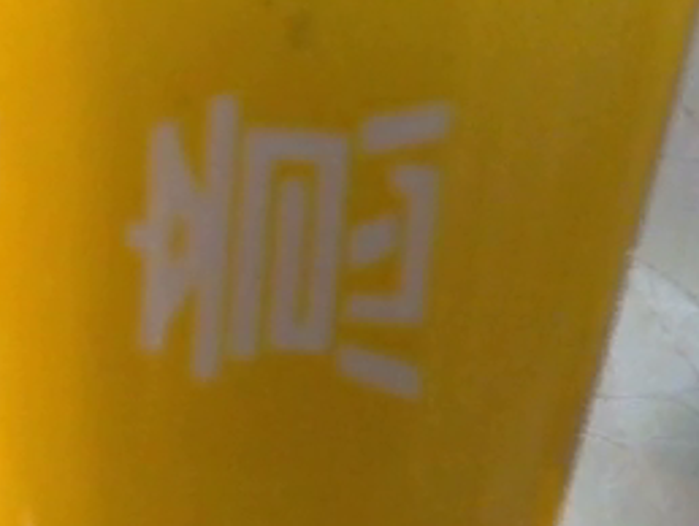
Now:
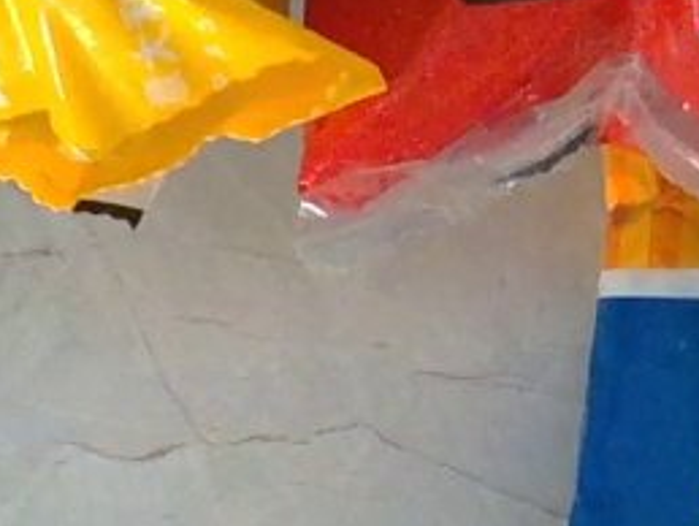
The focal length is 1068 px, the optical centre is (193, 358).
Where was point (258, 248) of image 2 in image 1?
out of view
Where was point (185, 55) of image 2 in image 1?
out of view
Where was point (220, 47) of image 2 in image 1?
out of view
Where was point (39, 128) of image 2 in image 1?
out of view
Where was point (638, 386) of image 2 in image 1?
out of view
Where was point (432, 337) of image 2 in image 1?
out of view
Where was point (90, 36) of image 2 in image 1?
out of view
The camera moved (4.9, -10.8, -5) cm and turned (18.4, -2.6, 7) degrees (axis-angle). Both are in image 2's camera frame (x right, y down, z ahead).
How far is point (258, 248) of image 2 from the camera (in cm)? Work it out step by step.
Same point in image 1: out of view, so can't triangulate
Estimated depth: about 23.8 cm
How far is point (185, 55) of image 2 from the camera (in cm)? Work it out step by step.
Same point in image 1: out of view, so can't triangulate
Estimated depth: about 13.7 cm
